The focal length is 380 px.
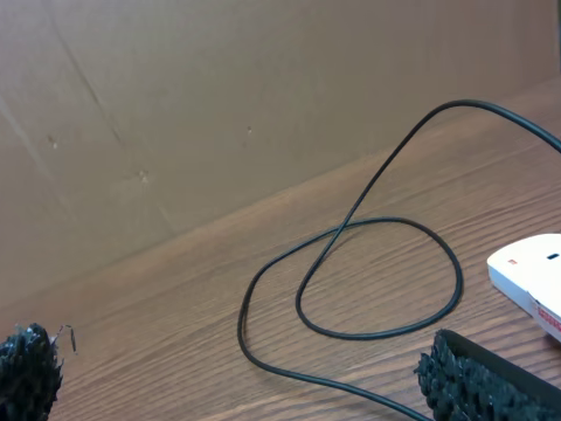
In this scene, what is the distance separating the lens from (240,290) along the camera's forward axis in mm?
443

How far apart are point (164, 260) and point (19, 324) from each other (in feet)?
0.900

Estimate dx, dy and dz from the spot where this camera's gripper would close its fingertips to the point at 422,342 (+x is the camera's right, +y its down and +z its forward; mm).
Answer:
(117, 66, 205)

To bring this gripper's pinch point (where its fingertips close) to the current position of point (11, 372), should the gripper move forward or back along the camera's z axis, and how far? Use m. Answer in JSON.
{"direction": "back", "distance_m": 0.023}

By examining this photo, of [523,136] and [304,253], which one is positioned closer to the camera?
[304,253]

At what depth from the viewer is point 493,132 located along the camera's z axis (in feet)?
1.745

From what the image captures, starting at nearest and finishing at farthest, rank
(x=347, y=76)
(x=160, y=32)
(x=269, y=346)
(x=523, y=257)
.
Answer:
(x=523, y=257) → (x=269, y=346) → (x=160, y=32) → (x=347, y=76)

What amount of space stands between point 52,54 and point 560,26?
745 millimetres

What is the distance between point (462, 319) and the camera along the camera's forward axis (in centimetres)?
30.4

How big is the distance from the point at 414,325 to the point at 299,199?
1.001 feet

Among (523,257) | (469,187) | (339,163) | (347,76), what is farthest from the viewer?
(339,163)

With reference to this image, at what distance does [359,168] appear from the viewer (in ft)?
1.966

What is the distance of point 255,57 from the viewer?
0.559 metres

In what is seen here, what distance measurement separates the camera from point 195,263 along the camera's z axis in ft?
1.775

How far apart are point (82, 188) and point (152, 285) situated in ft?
0.715

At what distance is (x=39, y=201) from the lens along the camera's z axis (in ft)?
1.985

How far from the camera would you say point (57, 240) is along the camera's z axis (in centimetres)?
63.5

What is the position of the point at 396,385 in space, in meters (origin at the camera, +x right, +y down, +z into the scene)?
(0.082, 0.125, 0.277)

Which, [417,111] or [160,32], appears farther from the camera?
[417,111]

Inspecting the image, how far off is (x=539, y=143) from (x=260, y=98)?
366mm

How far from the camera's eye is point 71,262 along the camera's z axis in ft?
2.145

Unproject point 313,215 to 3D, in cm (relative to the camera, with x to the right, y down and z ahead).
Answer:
(4.5, 0.7, 52.7)

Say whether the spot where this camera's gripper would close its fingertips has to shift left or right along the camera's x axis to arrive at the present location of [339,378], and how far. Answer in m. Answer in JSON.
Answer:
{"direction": "right", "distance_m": 0.054}

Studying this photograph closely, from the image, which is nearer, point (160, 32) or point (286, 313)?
point (286, 313)

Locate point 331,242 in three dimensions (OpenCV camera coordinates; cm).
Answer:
(5.8, 3.7, 44.5)

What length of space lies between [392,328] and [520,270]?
4.06 inches

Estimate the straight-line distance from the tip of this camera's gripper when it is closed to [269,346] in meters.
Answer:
0.274
